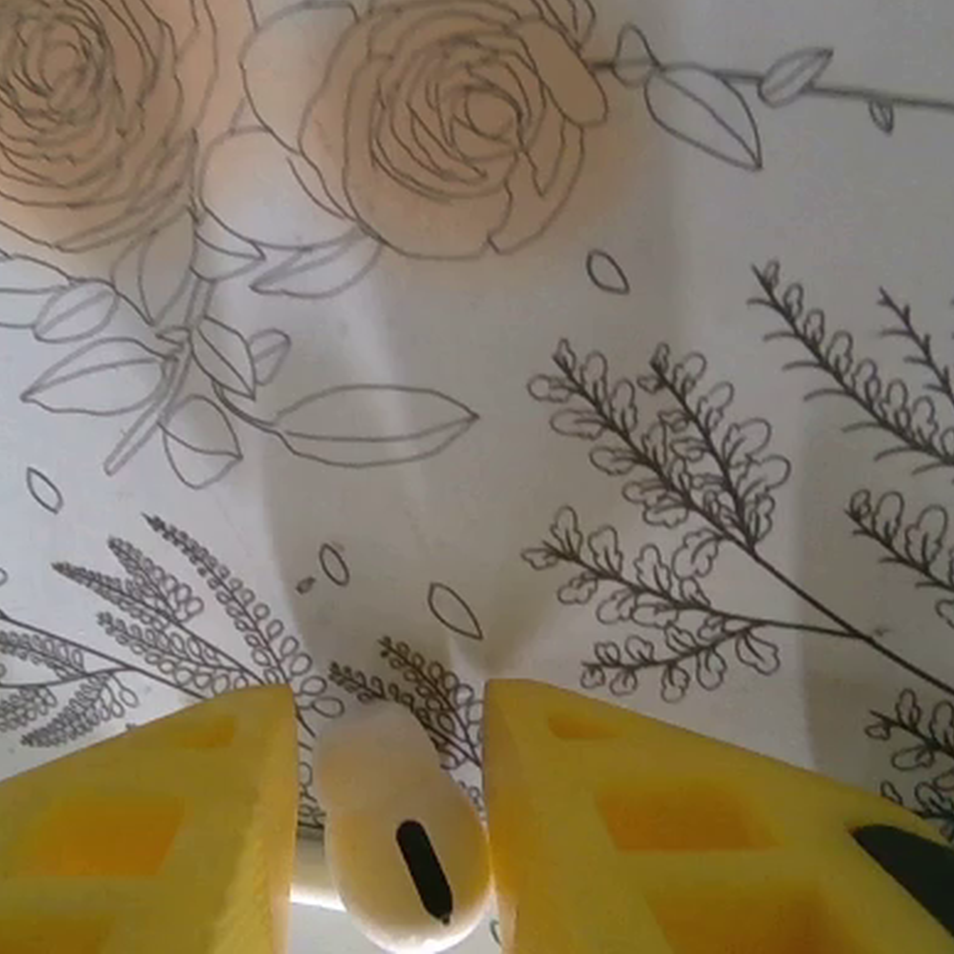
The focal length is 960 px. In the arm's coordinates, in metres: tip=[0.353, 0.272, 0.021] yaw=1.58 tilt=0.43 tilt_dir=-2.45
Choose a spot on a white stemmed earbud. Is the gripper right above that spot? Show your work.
White stemmed earbud: pixel (406, 837)
Going straight down, the gripper lands at: (399, 712)
Gap right in the picture ≈ 0.002 m
Gap up in the picture ≈ -0.008 m
Picture right, in the arm's axes = (cos(yaw), sin(yaw)) = (cos(1.58), sin(1.58)) = (-0.009, 1.000)
Picture up, in the arm's axes = (-sin(yaw), cos(yaw)) = (-1.000, -0.009)
Move = gap right × picture right + gap up × picture up = 0.002 × (-0.009, 1.000) + (-0.008) × (-1.000, -0.009) = (0.008, 0.002) m
New position = tip + move = (0.353, 0.272) + (0.008, 0.002) = (0.361, 0.274) m
Distance to move = √(0.008² + 0.002²) = 0.008 m
Lined up (within 0.02 m)? 0.008 < 0.02, so yes
